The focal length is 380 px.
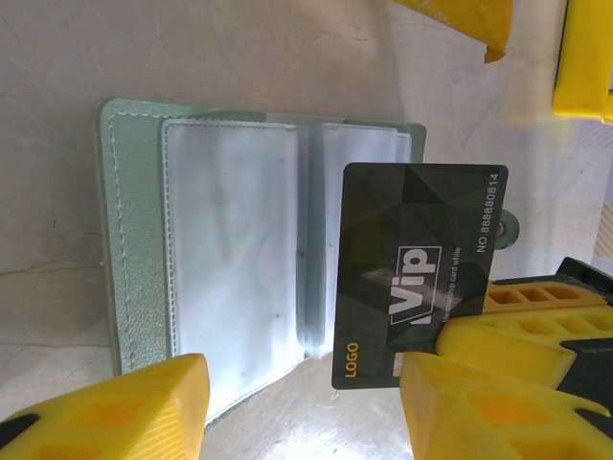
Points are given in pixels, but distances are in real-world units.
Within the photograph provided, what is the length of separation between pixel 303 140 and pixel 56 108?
7.7cm

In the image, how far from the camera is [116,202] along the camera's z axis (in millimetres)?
99

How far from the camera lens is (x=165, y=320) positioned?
113mm

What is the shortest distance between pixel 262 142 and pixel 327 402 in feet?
0.44

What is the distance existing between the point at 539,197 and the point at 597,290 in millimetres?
241

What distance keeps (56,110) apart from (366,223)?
0.297 feet

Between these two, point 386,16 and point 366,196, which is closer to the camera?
point 366,196

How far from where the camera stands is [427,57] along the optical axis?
19.4cm

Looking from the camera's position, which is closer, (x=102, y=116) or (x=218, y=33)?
(x=102, y=116)

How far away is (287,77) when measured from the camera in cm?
13.7

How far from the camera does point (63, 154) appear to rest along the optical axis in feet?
0.31

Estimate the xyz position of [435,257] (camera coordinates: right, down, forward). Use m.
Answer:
(0.045, 0.009, 0.126)

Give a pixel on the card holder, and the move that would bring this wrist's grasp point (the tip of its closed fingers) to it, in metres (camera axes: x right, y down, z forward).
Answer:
(135, 240), offset (-0.047, -0.033, 0.011)

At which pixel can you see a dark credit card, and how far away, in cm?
[412, 249], 12.5 cm

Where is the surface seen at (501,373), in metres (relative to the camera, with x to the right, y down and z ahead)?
(0.065, 0.046, 0.121)

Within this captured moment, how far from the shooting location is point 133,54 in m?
0.10

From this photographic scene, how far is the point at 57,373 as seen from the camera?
0.10 metres

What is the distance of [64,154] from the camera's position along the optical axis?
95 mm

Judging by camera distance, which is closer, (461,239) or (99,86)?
(99,86)
